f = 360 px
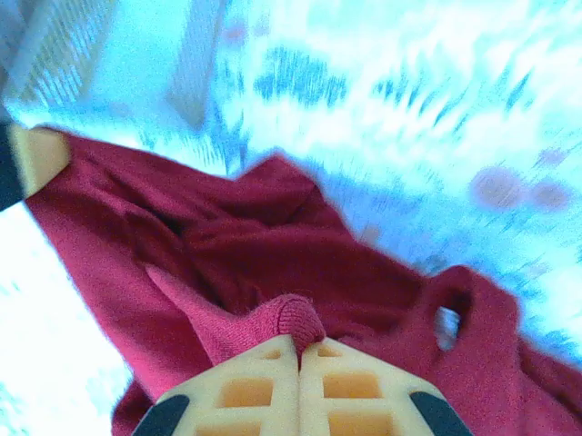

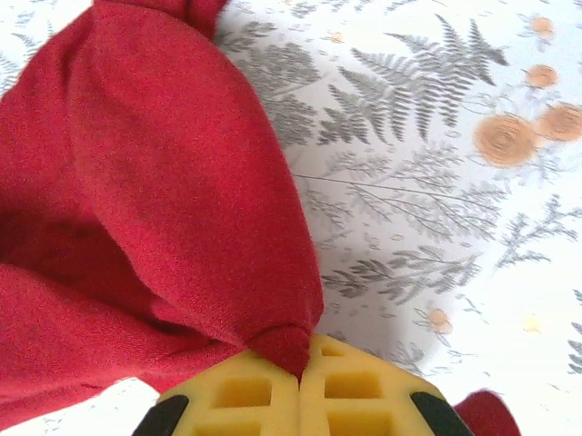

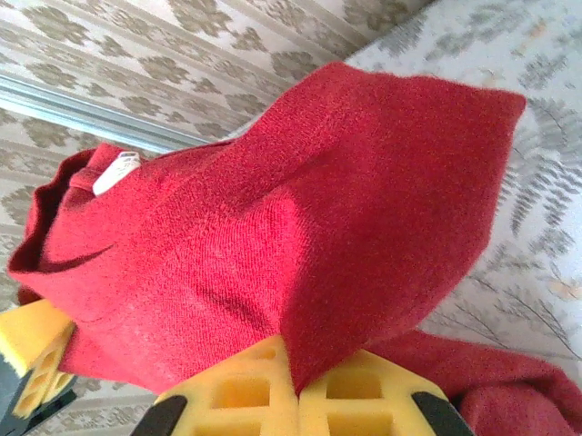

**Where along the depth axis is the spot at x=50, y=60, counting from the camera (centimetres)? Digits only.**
52.2

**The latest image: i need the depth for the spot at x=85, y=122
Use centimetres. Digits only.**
64.5

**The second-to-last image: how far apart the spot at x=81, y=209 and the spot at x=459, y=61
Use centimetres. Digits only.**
31.7

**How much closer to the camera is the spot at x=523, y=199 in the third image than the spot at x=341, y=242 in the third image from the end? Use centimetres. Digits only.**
6.1

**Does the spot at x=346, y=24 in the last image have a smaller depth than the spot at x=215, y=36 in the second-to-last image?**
no

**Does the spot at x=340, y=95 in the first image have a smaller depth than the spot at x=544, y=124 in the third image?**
no

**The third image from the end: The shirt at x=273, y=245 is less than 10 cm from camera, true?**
no

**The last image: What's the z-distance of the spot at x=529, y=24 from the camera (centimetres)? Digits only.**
25.4

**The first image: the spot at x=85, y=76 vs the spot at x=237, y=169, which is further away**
spot at x=85, y=76

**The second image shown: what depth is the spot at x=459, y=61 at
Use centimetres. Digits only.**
27.7

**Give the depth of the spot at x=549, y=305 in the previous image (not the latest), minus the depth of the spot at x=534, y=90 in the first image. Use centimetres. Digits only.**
-10.3

